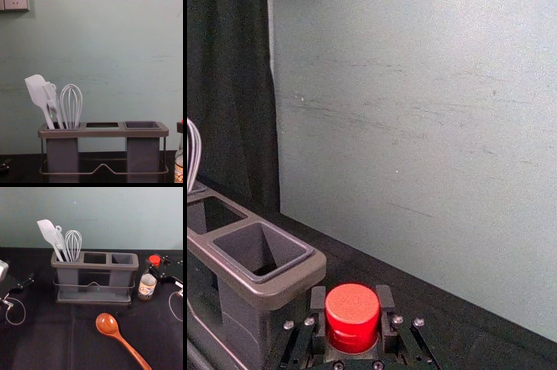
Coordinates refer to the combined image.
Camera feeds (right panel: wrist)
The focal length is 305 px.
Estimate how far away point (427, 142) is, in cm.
70.9
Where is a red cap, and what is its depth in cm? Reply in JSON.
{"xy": [352, 316], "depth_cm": 11.7}
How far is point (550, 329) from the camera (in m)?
0.66
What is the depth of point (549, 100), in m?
0.55
